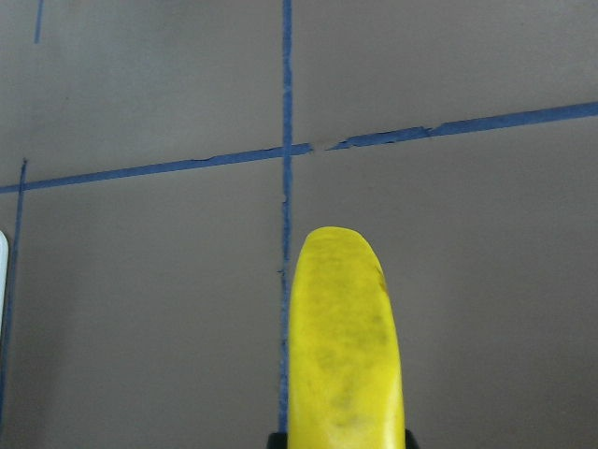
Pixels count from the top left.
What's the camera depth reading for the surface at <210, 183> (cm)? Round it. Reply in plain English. The camera is separated from the surface at <210, 183> by 44cm.
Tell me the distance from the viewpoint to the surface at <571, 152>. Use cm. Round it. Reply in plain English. Measured from the camera, the surface at <571, 152> is 31cm away.
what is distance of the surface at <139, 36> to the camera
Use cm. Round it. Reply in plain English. The surface at <139, 36> lies at roughly 51cm from the camera.
